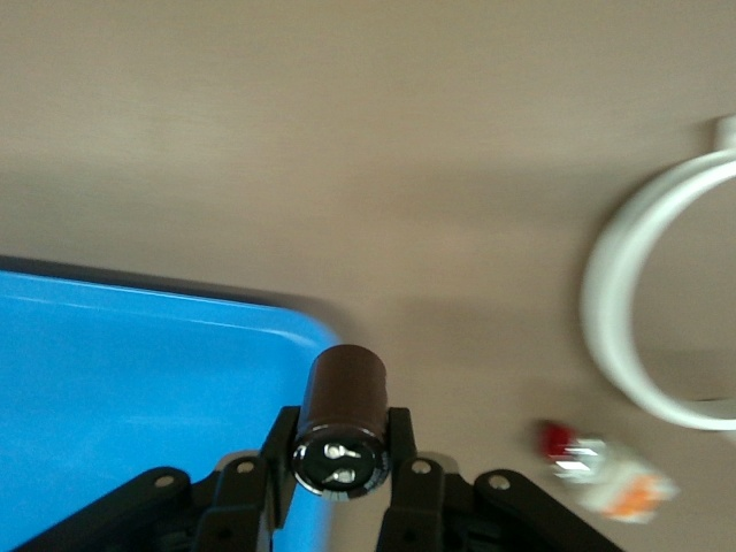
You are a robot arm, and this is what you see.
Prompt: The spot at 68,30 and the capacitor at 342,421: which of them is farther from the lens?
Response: spot at 68,30

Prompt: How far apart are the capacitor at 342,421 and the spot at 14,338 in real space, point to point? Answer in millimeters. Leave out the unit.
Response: 236

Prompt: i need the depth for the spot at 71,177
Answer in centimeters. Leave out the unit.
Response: 23.3

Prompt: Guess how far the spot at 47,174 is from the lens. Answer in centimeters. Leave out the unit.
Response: 23.3

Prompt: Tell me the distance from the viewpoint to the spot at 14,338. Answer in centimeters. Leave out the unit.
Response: 25.3

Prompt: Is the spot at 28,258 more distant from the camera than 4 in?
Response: yes

